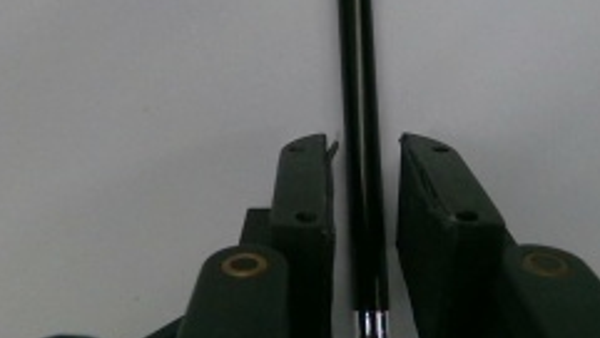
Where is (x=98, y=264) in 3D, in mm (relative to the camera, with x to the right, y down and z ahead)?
(-44, 21, 118)

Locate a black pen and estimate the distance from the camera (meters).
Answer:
(354, 75), 0.116 meters

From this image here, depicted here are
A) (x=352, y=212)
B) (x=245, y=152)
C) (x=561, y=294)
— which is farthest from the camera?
(x=245, y=152)

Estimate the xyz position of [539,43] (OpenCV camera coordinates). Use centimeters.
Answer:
(5.2, -2.7, 11.6)

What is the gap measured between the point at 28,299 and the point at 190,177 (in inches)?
1.73

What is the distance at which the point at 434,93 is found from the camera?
0.382 feet

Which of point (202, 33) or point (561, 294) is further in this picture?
point (202, 33)

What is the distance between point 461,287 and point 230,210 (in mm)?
58

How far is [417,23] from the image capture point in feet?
0.387

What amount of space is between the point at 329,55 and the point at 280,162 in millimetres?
40

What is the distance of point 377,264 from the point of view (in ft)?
0.314

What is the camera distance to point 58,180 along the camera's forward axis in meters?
0.120

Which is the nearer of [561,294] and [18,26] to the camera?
[561,294]

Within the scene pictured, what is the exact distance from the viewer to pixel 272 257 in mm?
72

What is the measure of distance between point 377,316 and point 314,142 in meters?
0.033

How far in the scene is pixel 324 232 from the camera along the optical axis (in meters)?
0.072

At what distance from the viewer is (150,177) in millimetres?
119

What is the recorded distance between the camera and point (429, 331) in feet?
0.264
